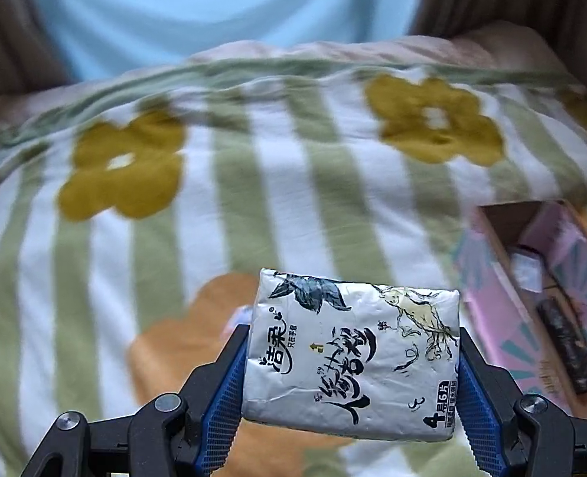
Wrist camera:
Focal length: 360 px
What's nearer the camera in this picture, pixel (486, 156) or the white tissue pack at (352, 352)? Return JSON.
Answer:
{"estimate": "white tissue pack at (352, 352)"}
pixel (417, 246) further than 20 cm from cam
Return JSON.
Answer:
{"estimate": true}
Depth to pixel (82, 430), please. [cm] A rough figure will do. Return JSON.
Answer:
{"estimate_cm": 6}
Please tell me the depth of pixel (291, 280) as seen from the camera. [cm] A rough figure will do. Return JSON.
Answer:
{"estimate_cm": 11}
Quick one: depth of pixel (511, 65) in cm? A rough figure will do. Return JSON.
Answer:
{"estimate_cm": 74}
